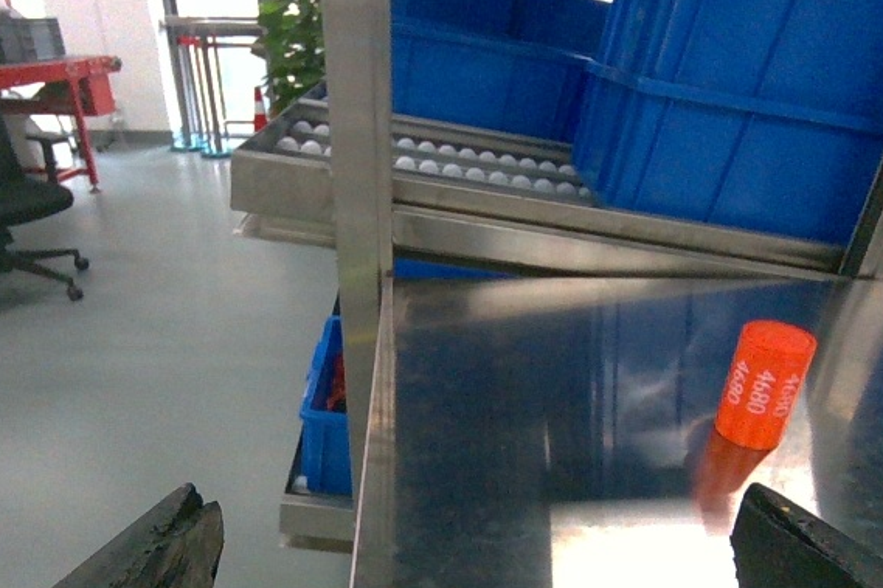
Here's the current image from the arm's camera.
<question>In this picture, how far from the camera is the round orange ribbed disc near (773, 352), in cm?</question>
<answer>~42.2 cm</answer>
